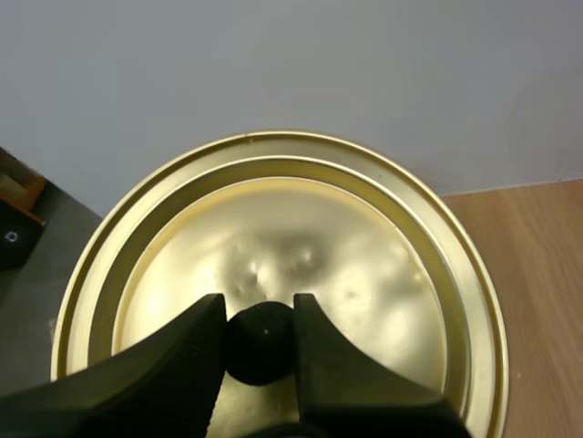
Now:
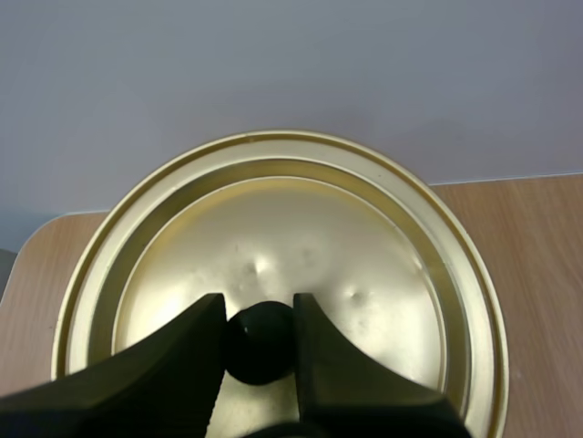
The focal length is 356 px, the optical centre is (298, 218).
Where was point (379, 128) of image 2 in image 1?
[410, 157]
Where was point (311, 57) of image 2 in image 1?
[371, 121]
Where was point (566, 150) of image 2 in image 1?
[533, 167]
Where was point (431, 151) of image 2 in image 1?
[445, 172]
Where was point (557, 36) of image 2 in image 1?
[490, 104]
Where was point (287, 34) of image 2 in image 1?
[360, 111]
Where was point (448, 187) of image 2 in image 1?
[463, 197]
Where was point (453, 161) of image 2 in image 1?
[461, 178]
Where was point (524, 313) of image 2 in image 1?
[514, 267]
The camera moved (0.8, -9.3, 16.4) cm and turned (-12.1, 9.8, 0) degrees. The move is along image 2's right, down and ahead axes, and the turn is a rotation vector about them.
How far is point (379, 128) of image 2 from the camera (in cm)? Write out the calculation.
Same point in image 1: (410, 157)
Lens distortion: small
Corrected for the turn = (410, 157) rotated by (12.1, -9.8, 0) degrees = (350, 79)
Shift in y = 79 - 128 = -49 px
Pixels from centre = 79 - 218 = -139 px
Depth = (focal length × move down - pixels from centre × move ahead) / shift = (356 × (-9.3) - (-139) × 16.4) / (-49) = (-3310.8 - (-2279.6)) / (-49) = -1031.2 / (-49) = 21.0 cm
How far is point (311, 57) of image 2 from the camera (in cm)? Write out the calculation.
Same point in image 1: (371, 121)
Lens distortion: small
Corrected for the turn = (371, 121) rotated by (12.1, -9.8, 0) degrees = (312, 37)
Shift in y = 37 - 57 = -20 px
Pixels from centre = 37 - 218 = -181 px
Depth = (focal length × move down - pixels from centre × move ahead) / shift = (356 × (-9.3) - (-181) × 16.4) / (-20) = (-3310.8 - (-2968.4)) / (-20) = -342.4 / (-20) = 17.1 cm
